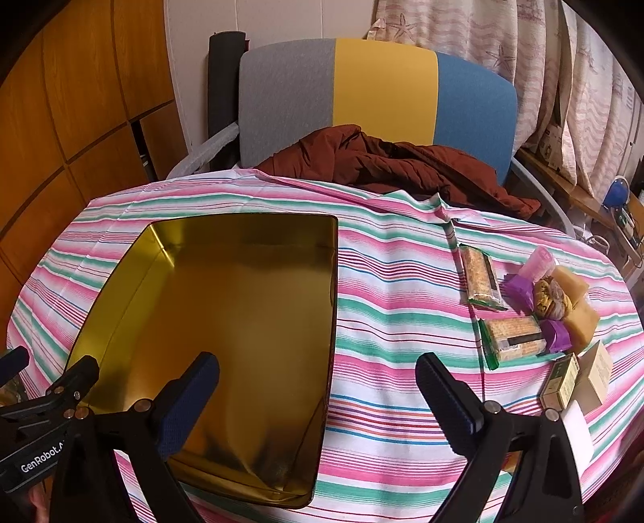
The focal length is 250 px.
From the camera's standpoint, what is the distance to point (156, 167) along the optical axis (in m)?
0.937

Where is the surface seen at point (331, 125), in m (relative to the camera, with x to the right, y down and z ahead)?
(0.057, -0.567, 0.773)

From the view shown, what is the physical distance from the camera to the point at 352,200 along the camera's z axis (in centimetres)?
38.1

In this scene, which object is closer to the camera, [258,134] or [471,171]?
[471,171]

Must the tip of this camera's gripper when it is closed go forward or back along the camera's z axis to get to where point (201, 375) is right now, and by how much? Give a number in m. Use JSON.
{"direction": "back", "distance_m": 0.042}

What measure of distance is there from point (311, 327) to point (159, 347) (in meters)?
0.172

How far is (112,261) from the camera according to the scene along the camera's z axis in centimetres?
32.5

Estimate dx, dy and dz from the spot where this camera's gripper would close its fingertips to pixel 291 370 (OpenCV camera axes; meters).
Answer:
(-0.024, 0.046, 0.087)

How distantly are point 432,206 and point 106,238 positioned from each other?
0.633 m

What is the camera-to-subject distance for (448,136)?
27.81 inches

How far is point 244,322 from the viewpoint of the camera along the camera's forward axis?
0.250m

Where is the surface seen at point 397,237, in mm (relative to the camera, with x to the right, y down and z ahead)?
(114, -62, 331)

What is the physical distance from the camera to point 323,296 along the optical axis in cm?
26.8

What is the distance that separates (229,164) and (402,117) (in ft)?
2.437

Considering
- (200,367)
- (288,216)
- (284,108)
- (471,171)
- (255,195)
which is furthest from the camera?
(284,108)

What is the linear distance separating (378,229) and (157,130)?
3.975 ft

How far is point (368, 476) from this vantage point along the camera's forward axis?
0.150m

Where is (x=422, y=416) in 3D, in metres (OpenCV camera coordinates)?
(0.094, 0.119, 0.180)

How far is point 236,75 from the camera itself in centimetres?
72.6

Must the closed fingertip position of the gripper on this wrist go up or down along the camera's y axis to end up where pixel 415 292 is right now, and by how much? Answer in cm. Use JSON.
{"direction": "up", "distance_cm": 2.4}

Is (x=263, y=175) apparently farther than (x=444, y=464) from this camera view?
Yes

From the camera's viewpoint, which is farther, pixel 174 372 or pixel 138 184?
pixel 138 184

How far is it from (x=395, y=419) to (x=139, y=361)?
272mm

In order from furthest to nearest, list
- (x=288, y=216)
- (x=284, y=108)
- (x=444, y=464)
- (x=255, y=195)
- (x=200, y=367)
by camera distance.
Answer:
(x=284, y=108) → (x=255, y=195) → (x=288, y=216) → (x=444, y=464) → (x=200, y=367)

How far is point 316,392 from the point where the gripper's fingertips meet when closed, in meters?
0.096

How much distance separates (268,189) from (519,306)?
1.462 ft

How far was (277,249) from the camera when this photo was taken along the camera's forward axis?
31.6cm
